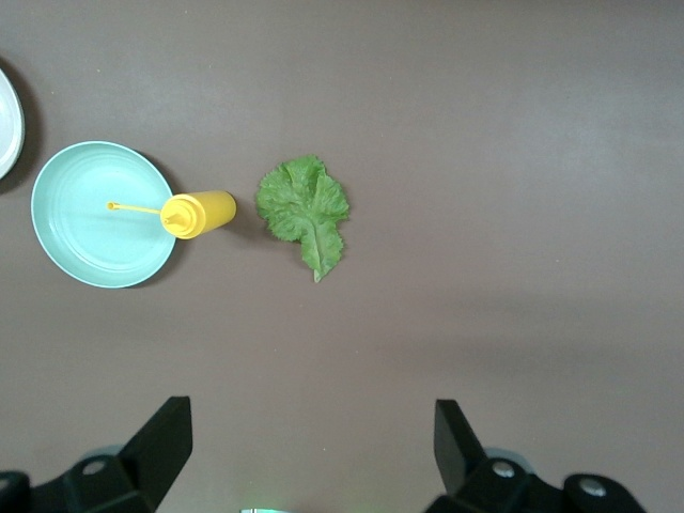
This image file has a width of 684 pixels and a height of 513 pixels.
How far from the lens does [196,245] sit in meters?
0.59

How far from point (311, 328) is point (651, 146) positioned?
0.53 m

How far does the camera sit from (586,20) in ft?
1.71

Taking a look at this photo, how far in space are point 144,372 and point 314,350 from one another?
0.860 feet

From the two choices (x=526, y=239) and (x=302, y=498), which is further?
(x=302, y=498)

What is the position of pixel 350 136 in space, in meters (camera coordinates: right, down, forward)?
(0.007, -0.164, 0.553)

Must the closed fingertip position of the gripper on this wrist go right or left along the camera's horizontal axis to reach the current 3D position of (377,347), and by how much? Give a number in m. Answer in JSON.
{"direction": "right", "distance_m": 0.059}

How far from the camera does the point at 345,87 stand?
54.1 centimetres

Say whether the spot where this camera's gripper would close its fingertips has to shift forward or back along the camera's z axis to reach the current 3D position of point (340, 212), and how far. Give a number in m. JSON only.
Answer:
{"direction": "forward", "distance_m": 0.395}

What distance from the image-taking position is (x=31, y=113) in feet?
1.82

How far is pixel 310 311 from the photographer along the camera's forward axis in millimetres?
600

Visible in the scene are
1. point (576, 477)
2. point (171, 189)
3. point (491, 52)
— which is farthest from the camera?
point (171, 189)

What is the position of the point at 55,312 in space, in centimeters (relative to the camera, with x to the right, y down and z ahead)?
(-43.0, 8.0, 60.9)

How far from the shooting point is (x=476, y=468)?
109mm

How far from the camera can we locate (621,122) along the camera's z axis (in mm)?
543

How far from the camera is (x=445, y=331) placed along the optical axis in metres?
0.60

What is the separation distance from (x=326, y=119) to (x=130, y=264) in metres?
0.34

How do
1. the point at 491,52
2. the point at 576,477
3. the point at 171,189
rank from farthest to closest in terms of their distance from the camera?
the point at 171,189 → the point at 491,52 → the point at 576,477

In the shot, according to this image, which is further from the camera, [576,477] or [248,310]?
[248,310]

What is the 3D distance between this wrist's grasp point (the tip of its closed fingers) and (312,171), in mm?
428

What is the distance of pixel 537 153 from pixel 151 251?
1.794 ft

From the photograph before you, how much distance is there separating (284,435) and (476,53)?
61.0cm

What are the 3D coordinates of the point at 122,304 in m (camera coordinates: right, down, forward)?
(-0.327, 0.067, 0.604)

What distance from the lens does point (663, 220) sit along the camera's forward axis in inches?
22.31

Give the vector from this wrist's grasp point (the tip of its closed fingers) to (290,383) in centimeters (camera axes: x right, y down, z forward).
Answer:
(-7.1, 12.8, 45.8)

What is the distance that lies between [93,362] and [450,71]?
2.173 ft

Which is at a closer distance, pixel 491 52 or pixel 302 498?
pixel 491 52
